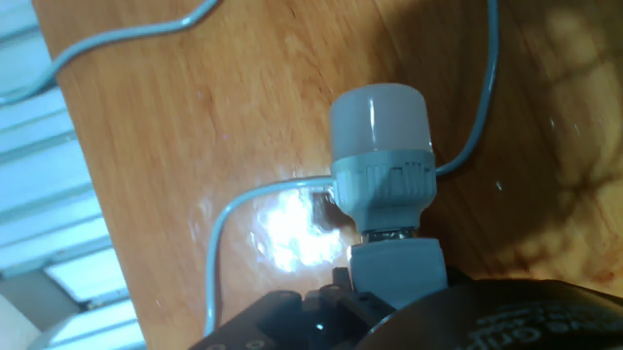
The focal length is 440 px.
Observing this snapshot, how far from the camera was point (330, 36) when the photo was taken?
1.118 ft

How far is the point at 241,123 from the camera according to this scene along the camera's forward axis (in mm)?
345

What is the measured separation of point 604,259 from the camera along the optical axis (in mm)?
337

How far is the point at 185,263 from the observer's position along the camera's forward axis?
1.143 feet

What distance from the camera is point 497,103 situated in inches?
13.28

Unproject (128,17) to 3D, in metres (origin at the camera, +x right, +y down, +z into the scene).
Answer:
(-0.149, -0.125, 0.346)

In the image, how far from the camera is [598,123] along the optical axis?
13.20 inches

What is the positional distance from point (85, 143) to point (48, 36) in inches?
3.52

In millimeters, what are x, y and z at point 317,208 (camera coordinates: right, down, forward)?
(0, 25, 344)

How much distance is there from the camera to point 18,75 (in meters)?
0.351

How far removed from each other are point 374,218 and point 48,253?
1.025ft

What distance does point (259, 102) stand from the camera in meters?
0.344

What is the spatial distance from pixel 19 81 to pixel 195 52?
14.3 centimetres

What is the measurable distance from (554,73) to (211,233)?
291 mm

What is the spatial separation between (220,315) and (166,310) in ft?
0.140

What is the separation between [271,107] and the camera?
1.127 ft

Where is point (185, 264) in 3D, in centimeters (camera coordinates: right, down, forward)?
(-10.4, 7.0, 34.8)

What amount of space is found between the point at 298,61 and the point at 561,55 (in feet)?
0.655
